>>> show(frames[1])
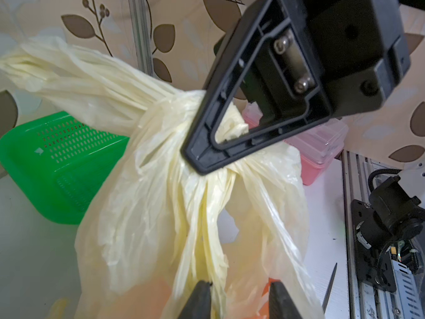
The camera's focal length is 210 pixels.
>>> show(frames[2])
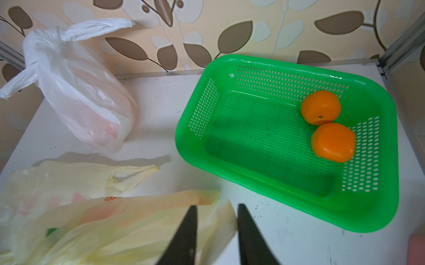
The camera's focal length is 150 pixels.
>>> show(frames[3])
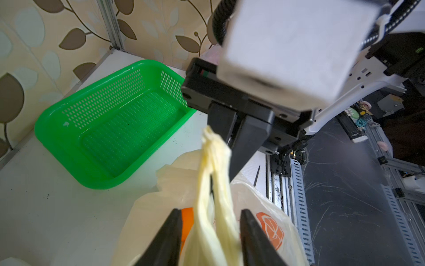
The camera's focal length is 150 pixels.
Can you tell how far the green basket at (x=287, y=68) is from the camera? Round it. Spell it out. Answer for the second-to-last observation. thirty-three centimetres
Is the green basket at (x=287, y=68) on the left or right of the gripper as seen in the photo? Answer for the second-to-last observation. right
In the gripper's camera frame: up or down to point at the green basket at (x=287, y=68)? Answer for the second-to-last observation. up
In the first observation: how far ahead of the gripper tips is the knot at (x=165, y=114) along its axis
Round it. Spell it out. three centimetres
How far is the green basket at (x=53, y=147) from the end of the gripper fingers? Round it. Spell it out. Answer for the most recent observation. forty-three centimetres
